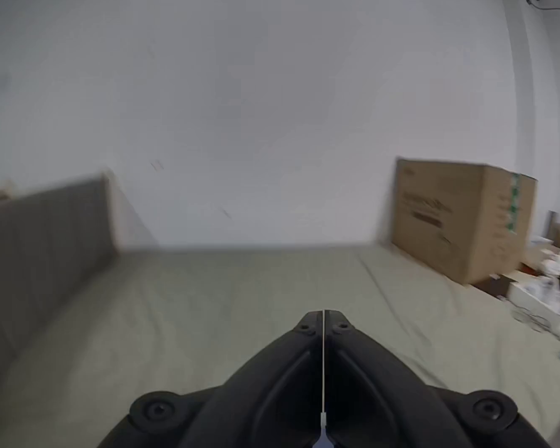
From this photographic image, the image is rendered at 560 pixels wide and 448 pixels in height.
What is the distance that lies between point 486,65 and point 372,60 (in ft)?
3.695

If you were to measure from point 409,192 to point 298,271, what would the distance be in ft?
2.364

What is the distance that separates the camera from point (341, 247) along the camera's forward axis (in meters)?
1.242

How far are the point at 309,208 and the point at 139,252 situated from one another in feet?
2.952

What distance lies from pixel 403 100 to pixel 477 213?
786 mm

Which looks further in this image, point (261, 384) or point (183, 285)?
point (183, 285)

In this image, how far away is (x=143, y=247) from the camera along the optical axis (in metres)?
1.099

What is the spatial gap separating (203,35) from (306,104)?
24.85 inches

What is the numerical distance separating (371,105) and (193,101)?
0.892 m

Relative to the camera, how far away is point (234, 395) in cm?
5.7

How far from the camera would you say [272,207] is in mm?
1149

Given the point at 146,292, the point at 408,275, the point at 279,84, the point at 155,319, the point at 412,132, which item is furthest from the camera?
the point at 412,132

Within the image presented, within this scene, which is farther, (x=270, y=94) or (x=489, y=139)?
(x=489, y=139)

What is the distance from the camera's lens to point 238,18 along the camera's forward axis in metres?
0.887

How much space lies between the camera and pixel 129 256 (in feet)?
3.409

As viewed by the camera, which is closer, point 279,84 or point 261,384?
point 261,384

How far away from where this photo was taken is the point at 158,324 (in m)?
0.579

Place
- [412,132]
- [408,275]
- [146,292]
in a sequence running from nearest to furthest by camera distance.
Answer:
[146,292], [408,275], [412,132]

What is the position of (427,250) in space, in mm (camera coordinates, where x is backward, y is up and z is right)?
(-985, -136, 695)

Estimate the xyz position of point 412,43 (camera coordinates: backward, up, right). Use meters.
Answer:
(-1.009, 1.095, 0.746)

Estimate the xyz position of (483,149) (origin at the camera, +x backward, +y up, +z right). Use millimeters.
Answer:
(-1243, 547, 1452)

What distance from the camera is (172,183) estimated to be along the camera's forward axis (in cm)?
105.6

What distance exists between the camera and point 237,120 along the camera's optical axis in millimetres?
1030
